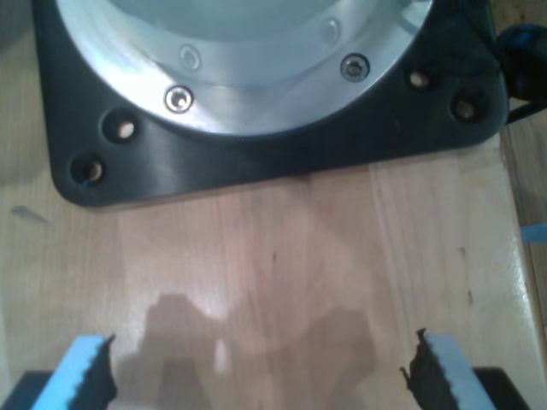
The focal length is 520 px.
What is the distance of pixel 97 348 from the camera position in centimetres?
11.9

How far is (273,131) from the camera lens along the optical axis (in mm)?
151

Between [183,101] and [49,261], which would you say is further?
[49,261]

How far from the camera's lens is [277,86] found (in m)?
0.133

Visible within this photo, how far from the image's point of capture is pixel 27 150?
0.179 meters

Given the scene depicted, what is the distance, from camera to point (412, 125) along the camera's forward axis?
166 mm

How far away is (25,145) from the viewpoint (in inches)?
7.04

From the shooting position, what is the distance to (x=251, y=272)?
0.171 meters

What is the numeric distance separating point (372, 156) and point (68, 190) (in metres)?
0.099

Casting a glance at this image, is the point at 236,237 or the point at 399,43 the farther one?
the point at 236,237

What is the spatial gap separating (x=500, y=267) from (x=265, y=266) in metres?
0.075

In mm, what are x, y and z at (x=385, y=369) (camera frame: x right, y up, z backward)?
(35, -51, -166)

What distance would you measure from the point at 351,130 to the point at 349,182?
2.2cm

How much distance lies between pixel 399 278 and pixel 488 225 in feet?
0.107

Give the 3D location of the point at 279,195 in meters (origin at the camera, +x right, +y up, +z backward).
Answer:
(0.002, 0.005, -0.172)

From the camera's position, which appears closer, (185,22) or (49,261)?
(185,22)

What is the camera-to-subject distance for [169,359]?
0.171 meters

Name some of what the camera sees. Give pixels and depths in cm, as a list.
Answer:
- black base plate [256,163]: 16.7 cm
